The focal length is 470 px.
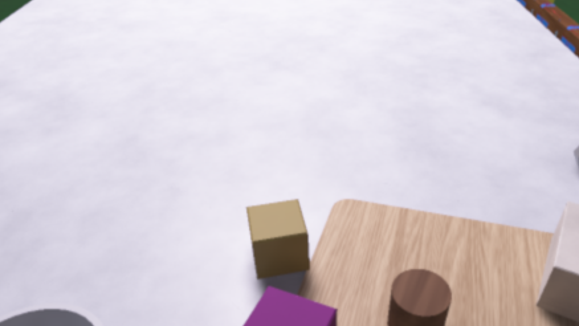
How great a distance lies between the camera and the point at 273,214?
33.6 centimetres

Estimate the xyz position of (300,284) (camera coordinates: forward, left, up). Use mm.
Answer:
(332, -8, -88)

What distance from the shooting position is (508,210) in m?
0.381

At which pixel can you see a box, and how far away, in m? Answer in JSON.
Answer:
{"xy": [577, 263], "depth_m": 0.276}

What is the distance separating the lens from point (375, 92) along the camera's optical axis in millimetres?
562

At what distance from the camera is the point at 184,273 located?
34.8 cm

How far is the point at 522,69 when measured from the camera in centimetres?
59.5

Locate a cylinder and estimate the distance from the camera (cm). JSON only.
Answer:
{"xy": [418, 309], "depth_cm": 26.5}

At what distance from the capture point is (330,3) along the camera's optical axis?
2.735 ft

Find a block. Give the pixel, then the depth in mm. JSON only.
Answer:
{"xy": [278, 239], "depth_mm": 316}

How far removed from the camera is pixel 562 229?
0.987ft

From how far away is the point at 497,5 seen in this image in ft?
2.615

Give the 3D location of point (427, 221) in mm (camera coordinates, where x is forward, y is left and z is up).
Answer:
(374, -114, -49)

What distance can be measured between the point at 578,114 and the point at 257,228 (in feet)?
1.312
